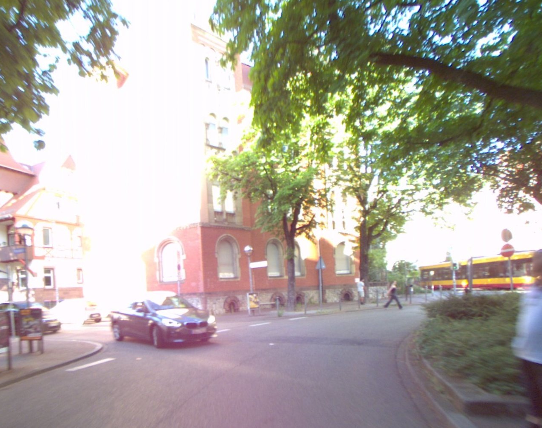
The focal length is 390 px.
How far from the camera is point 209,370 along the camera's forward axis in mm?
7365

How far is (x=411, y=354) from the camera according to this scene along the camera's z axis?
873 centimetres

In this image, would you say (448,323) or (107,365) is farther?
(448,323)

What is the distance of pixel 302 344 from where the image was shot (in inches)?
430

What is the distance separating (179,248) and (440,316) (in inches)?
617

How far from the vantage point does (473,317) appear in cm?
1018

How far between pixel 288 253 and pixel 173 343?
13.6m

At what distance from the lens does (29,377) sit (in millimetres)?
6624

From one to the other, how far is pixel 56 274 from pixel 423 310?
32499mm

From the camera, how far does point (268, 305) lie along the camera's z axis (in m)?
25.6

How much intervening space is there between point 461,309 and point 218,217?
15.4 metres

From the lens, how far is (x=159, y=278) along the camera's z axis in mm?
22544

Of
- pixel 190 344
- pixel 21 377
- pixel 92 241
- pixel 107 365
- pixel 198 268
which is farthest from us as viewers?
pixel 92 241

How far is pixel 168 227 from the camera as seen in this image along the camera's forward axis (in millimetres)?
22817

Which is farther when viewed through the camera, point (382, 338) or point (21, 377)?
point (382, 338)

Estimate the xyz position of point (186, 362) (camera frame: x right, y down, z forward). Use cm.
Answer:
(-191, 338, 840)

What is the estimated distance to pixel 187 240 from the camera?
21875 mm

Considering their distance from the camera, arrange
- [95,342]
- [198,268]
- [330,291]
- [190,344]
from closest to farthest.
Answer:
[190,344] → [95,342] → [198,268] → [330,291]

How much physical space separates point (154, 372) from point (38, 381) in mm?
2415

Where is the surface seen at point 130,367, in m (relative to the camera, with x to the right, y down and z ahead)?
(-3.12, 3.37, 7.89)

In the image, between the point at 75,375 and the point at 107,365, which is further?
the point at 107,365

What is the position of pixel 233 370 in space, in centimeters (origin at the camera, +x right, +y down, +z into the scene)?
(-73, 308, 740)

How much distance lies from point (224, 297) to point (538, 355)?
65.5 feet
